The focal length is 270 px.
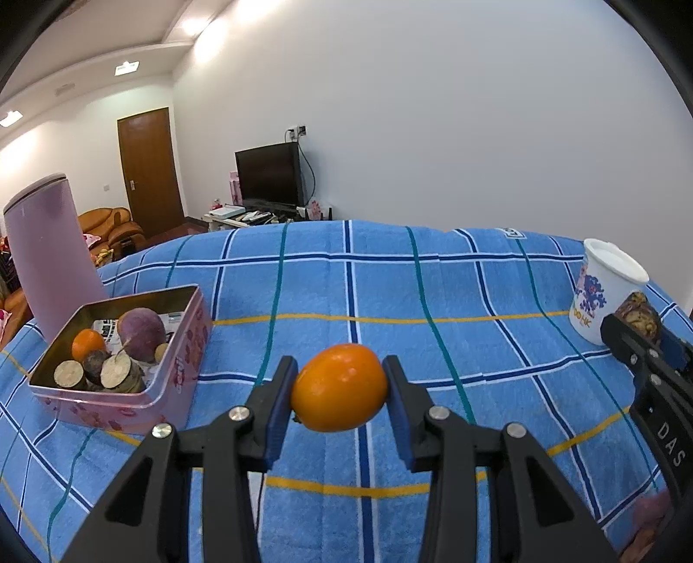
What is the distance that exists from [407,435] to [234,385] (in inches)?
6.40

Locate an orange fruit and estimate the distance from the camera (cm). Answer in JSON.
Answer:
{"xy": [338, 386], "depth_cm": 9.2}

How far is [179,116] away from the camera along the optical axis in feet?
8.915

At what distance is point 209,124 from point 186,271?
297.3cm

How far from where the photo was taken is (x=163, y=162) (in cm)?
307.8

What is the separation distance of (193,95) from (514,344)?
386.7cm

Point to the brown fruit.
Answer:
(638, 314)

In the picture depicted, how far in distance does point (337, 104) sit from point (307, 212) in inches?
28.12

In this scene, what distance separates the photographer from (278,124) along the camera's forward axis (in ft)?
5.377

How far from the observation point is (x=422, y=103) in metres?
0.982

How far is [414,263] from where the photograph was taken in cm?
29.3

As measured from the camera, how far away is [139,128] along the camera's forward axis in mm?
2526

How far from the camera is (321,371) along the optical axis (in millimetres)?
96

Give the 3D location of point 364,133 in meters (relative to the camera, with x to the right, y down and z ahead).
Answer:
(0.143, -0.904, 1.266)

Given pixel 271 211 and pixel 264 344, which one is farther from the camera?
pixel 271 211

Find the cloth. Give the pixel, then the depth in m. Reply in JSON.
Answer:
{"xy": [390, 293], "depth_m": 0.282}

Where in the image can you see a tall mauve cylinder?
(52, 254)

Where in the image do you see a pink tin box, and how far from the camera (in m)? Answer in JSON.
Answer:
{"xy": [178, 380], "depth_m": 0.167}

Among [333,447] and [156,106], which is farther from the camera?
[156,106]

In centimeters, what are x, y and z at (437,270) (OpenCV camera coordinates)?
(11.2, -3.0, 28.7)

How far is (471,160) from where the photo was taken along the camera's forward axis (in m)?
0.978

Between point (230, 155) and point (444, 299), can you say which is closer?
point (444, 299)
